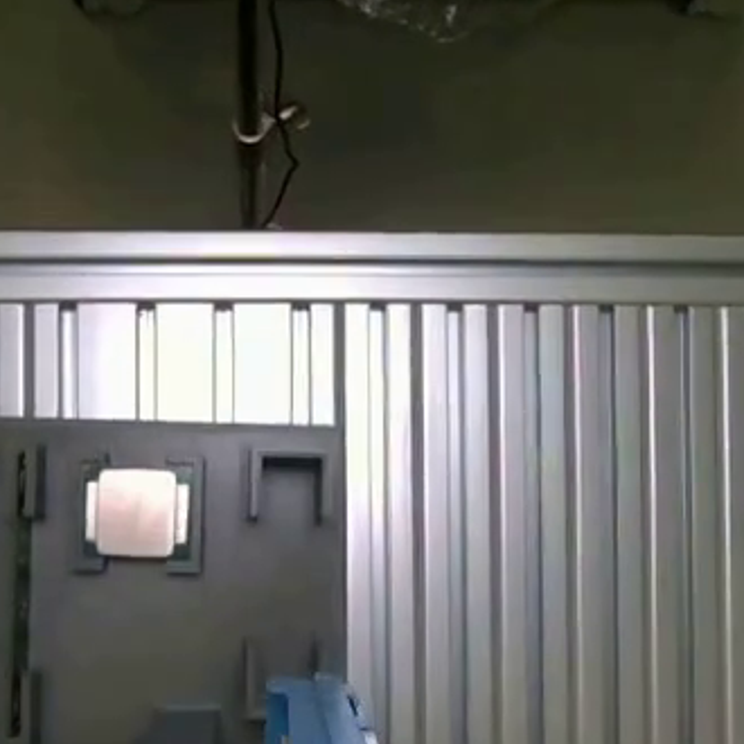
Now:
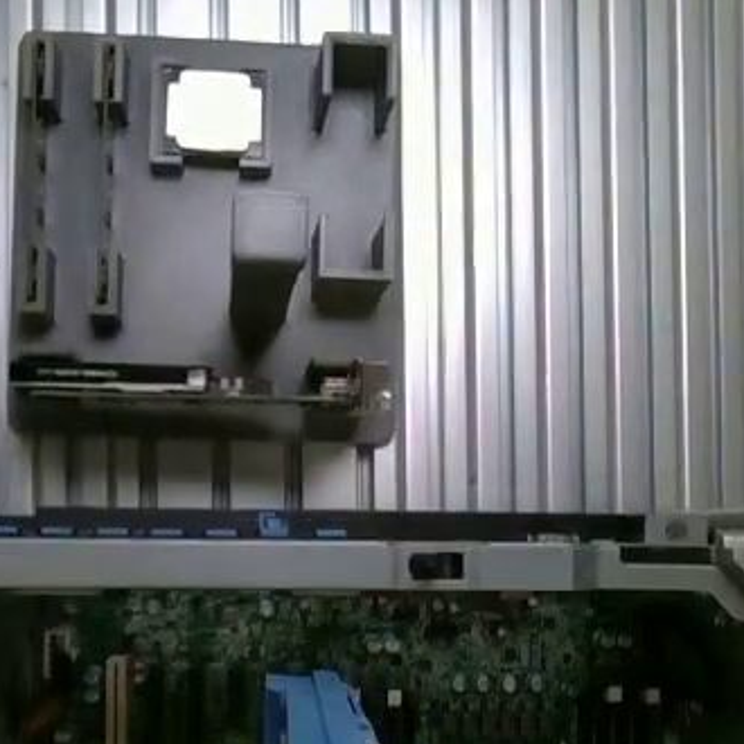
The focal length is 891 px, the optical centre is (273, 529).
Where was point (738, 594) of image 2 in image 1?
out of view
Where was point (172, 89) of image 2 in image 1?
[91, 488]
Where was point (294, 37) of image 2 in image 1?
[228, 414]
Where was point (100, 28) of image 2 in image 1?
[17, 410]
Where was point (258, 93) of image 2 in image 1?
[185, 490]
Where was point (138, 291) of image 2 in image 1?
[57, 708]
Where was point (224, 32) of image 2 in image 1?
[152, 410]
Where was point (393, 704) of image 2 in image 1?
out of view
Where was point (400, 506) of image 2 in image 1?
out of view
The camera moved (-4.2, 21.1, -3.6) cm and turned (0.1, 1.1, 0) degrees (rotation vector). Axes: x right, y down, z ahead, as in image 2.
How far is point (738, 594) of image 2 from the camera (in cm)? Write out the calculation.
Match in image 1: out of view, so can't triangulate
Estimated depth ≈ 33.6 cm
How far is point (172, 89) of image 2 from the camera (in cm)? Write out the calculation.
Match in image 1: (91, 488)
Lens distortion: small
Without the rotation = (91, 488) rotated by (-0.1, -1.1, 0) degrees = (73, 489)
Parallax in y = 489 − 89 = 400 px
Pixels from centre = 489 − 529 = -40 px
Depth = (focal length × move down − pixels from centre × move ahead) ÷ parallax = (891 × 21.1 − (-40) × (-3.6)) ÷ 400 = (18800.1 − 144) ÷ 400 = 18656.1 ÷ 400 = 46.6 cm
